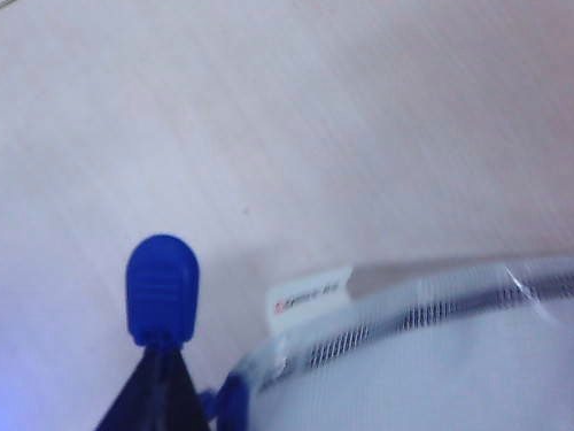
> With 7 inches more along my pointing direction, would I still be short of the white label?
no
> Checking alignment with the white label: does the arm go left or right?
right
